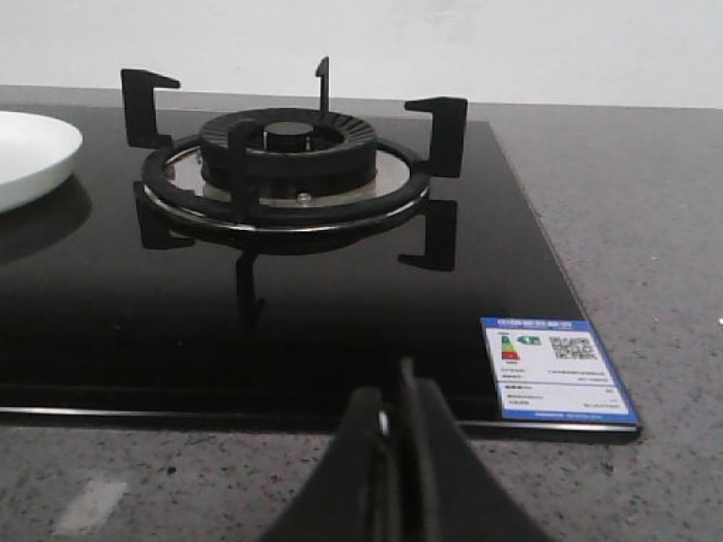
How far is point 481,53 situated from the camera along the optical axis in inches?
26.80

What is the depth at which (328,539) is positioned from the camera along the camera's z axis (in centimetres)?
7.2

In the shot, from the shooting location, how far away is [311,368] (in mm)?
264

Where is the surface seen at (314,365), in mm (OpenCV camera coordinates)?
(-18, 36, 266)

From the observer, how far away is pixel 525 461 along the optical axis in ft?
0.75

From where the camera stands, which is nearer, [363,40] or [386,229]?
[386,229]

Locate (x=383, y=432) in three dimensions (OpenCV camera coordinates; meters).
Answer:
(0.003, 0.023, 0.100)

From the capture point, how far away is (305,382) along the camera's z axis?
256mm

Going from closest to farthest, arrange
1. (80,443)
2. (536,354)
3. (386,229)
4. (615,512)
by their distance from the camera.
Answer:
(615,512) < (80,443) < (536,354) < (386,229)

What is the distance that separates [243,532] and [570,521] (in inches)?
3.72

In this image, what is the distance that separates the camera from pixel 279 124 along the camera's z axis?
450 mm

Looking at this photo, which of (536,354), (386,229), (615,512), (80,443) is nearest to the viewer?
(615,512)

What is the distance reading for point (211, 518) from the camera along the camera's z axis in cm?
20.5

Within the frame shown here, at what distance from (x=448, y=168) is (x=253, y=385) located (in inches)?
9.03

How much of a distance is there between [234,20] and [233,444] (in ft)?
1.76

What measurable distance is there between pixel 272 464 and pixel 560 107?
56.3 cm

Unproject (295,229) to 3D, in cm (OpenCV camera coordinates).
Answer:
(-3.5, -2.2, 37.1)

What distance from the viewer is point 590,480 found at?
0.22m

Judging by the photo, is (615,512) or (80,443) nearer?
(615,512)

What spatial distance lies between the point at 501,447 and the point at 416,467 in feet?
0.51

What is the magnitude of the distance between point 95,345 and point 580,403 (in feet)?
0.60

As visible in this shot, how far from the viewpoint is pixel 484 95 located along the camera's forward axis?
699mm

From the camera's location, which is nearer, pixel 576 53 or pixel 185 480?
pixel 185 480
